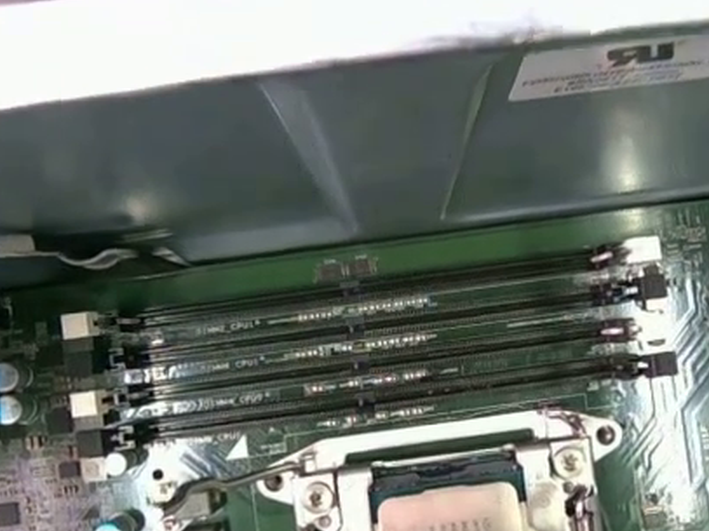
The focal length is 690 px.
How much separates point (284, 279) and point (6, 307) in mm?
79

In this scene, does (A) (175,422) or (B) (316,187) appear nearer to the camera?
(B) (316,187)

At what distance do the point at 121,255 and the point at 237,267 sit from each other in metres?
0.031

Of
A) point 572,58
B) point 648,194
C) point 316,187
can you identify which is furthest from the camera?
point 648,194

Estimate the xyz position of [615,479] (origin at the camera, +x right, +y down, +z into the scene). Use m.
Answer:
(0.074, 0.060, 0.185)

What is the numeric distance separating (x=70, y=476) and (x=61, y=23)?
0.174m

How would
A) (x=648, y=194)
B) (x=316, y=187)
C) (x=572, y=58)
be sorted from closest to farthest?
(x=572, y=58) < (x=316, y=187) < (x=648, y=194)

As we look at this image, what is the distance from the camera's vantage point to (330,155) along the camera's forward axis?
0.117m

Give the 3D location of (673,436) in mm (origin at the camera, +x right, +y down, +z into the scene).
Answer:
(90, 48, 185)

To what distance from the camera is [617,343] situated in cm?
18.5

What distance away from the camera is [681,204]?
0.188 m

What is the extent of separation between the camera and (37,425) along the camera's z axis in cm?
19.8

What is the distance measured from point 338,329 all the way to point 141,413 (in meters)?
0.058

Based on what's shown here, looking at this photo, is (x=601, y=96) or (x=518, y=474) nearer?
(x=601, y=96)

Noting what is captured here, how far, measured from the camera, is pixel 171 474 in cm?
19.4

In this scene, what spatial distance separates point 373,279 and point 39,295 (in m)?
0.094

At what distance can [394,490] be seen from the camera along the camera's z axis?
183mm

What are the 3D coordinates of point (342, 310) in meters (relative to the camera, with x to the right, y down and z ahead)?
(-0.003, 0.013, 0.194)

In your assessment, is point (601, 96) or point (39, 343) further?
point (39, 343)

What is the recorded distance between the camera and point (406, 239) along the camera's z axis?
19.0 cm

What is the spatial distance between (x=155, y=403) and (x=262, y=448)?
32 mm

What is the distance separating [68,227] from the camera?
0.156 m

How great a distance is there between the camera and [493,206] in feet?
0.571
